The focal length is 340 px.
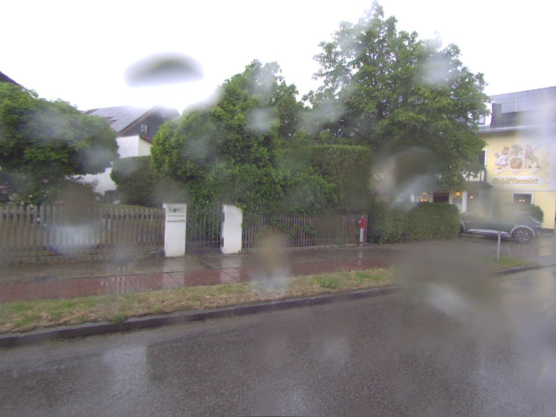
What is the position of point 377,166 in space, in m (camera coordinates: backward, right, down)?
(-12.94, 3.78, -1.53)

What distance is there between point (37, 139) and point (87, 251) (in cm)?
445

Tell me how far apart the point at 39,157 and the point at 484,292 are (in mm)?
26996

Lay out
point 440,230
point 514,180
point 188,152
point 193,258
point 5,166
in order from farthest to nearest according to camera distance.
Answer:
point 514,180, point 440,230, point 5,166, point 188,152, point 193,258

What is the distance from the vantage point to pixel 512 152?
23.6 meters

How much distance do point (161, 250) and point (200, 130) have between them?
121 inches

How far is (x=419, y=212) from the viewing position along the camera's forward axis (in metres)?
14.3

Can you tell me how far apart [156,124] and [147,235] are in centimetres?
351

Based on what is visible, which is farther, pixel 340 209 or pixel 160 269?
pixel 340 209

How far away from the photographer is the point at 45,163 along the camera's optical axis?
1015cm

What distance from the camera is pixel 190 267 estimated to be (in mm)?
8398

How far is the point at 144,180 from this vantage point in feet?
67.6

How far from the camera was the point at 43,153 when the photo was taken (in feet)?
31.7

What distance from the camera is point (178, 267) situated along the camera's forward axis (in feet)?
27.4

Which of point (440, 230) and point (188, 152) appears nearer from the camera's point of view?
point (188, 152)

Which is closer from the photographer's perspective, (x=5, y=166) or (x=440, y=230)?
(x=5, y=166)

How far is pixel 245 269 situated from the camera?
9425mm

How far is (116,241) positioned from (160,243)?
0.96m

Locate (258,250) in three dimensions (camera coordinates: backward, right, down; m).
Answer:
(-9.65, -0.55, 1.13)

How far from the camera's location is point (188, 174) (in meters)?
10.4

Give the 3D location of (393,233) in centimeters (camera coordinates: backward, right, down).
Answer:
(-1348, 455, 96)

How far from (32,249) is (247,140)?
5.39m

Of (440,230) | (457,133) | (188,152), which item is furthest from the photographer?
(440,230)
